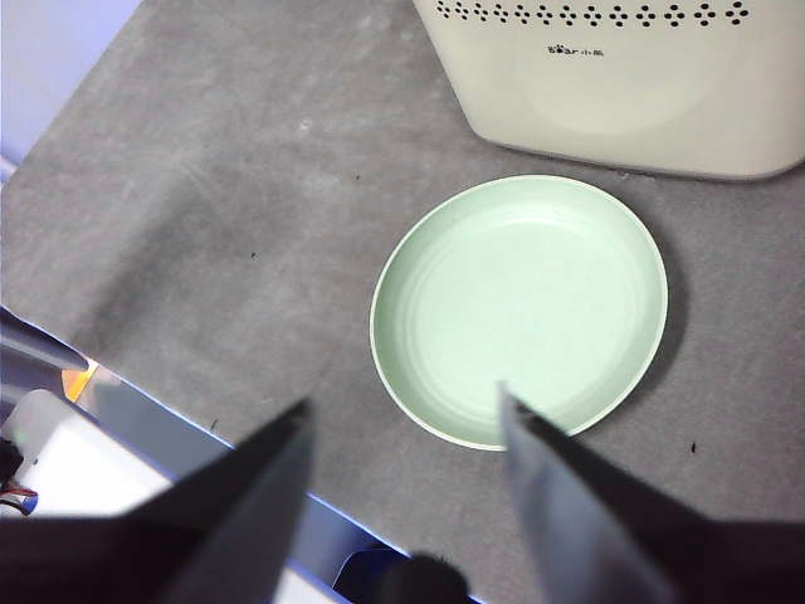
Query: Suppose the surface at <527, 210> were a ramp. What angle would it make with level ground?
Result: Around 27 deg
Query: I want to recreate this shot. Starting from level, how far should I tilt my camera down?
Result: Around 55 deg
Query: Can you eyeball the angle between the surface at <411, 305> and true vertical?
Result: Around 64 deg
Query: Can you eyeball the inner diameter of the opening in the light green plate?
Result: Around 18.6 cm
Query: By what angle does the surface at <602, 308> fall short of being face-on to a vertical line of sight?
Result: Around 2 deg
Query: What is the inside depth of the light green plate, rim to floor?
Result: Around 1.8 cm
